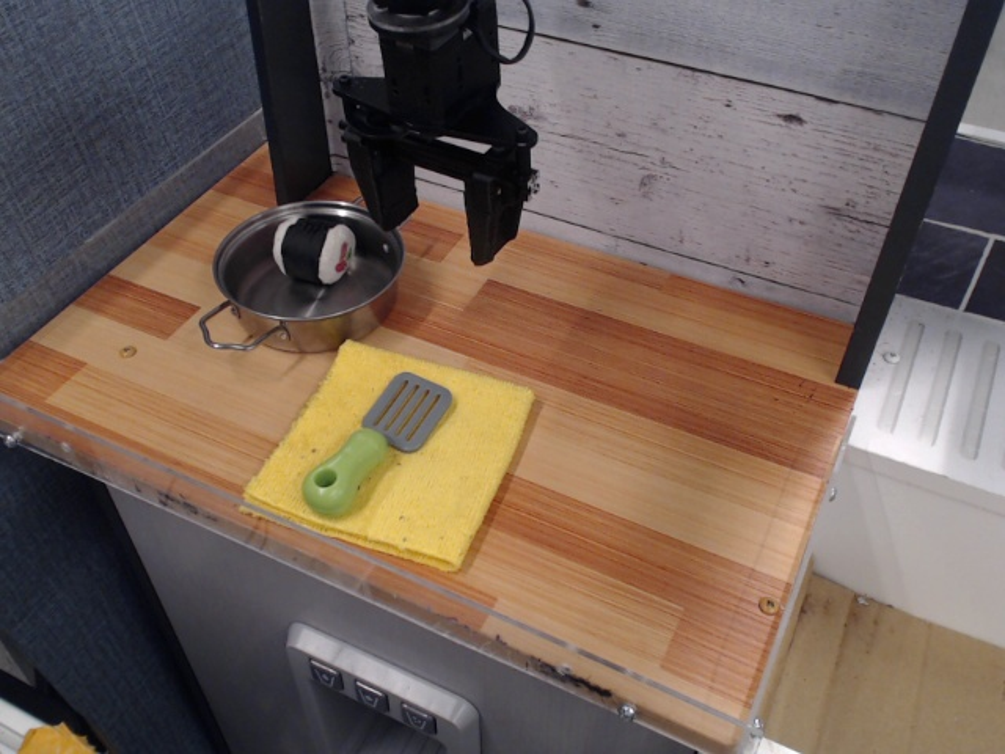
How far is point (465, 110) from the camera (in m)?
0.403
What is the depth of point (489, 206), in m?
0.404
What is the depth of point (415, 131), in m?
0.399
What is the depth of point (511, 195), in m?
0.406
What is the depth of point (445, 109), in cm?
39.0
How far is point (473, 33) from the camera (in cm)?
38.8
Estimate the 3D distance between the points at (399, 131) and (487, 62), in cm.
5.1
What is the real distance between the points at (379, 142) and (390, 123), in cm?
1.3
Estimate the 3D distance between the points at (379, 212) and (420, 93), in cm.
7.6
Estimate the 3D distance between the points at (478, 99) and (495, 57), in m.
0.020
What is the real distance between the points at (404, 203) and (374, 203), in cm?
2.1
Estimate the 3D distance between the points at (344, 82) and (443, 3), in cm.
8.0
